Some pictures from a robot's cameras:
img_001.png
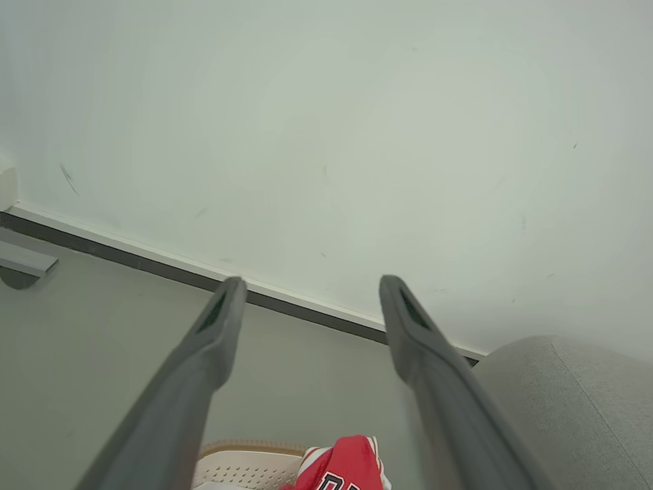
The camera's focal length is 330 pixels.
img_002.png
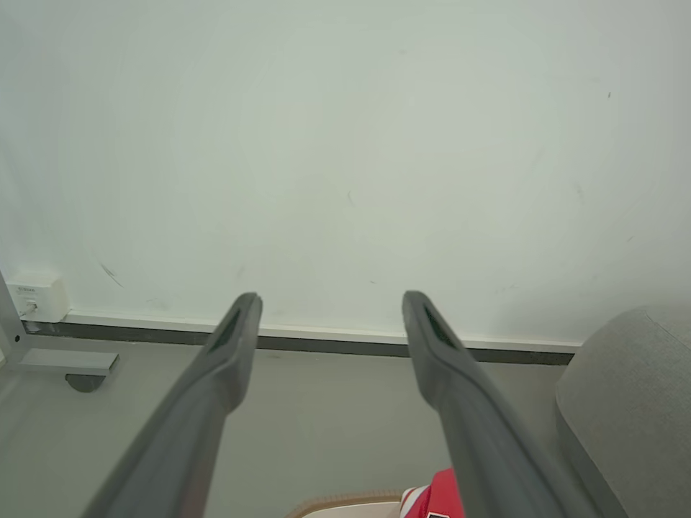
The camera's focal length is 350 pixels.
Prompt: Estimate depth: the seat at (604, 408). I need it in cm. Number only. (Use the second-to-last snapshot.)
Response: 46.9

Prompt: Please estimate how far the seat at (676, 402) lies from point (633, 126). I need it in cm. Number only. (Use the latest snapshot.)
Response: 46.9

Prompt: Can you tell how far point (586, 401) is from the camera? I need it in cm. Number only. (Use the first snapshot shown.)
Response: 48.3

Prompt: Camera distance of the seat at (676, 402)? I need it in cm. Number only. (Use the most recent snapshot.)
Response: 44.4

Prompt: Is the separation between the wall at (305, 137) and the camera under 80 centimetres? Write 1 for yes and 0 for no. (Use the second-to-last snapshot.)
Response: 1

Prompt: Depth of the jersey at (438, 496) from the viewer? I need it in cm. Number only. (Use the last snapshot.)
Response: 39.5

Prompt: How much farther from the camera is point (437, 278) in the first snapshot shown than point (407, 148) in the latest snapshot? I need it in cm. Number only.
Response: 16.9

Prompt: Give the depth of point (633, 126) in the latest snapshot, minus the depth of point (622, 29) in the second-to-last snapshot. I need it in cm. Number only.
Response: 9.9

